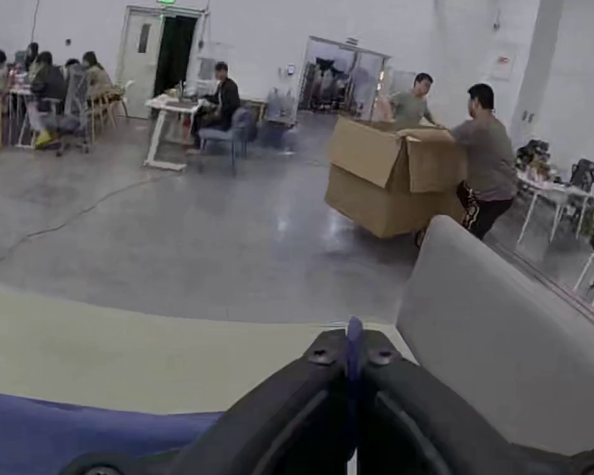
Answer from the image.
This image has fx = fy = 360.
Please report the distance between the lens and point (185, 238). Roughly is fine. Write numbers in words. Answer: two hundred seventy-nine centimetres
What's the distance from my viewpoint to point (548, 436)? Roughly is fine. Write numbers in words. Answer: sixty-one centimetres
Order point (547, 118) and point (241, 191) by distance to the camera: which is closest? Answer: point (241, 191)
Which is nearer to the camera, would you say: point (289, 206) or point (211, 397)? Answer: point (211, 397)
